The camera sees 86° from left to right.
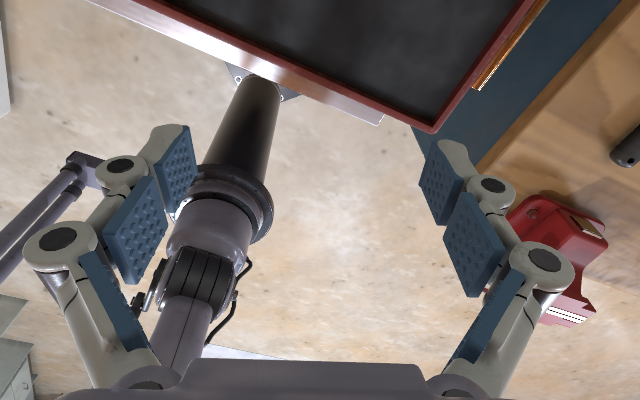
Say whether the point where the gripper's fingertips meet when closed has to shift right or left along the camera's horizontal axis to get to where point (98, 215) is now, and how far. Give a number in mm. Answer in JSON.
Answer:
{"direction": "left", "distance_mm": 57}

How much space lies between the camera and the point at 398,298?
87.43 inches

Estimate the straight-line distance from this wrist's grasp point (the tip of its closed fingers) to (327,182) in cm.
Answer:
149.4

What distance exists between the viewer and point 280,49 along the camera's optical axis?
0.338 meters

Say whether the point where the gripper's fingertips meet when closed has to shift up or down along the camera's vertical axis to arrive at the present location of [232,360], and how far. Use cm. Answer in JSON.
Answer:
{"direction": "down", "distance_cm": 4.1}

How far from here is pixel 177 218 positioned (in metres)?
0.496

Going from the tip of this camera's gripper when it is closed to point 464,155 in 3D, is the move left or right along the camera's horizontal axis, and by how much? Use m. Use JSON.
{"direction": "right", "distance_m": 0.058}

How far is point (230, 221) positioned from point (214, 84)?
40.10 inches

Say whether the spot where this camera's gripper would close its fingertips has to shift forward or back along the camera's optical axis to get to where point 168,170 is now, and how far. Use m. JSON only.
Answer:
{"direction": "back", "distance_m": 0.022}

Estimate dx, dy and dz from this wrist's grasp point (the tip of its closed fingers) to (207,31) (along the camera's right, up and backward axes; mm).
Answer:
(-100, 141, -179)

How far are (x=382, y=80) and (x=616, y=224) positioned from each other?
0.540 m

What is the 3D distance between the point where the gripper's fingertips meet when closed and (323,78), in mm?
234

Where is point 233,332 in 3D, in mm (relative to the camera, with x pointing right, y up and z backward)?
(-621, -951, -2471)

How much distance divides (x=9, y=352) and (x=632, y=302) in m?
4.296

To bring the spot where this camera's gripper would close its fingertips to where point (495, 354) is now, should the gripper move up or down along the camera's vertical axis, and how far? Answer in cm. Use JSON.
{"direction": "down", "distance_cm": 4.8}

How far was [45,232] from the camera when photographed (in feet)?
0.279

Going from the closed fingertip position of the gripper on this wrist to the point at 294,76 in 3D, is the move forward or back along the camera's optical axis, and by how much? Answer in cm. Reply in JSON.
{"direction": "forward", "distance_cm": 24.8}

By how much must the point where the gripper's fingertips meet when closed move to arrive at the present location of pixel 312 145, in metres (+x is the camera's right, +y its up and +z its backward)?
(-0.029, 0.223, -1.365)

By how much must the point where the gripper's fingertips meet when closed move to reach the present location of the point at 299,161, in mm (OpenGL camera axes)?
(-89, 159, -1417)

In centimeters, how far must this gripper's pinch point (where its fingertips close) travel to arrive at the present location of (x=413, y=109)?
27.5
